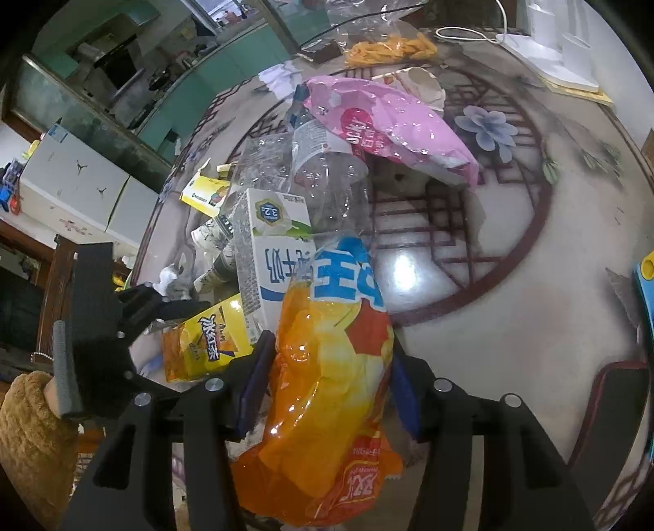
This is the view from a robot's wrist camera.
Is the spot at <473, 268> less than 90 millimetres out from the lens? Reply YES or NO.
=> NO
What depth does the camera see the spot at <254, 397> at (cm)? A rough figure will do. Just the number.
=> 8
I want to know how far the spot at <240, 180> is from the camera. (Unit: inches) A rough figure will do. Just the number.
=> 9
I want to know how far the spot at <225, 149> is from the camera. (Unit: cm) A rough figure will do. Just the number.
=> 37
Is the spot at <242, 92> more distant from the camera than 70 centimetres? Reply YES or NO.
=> NO
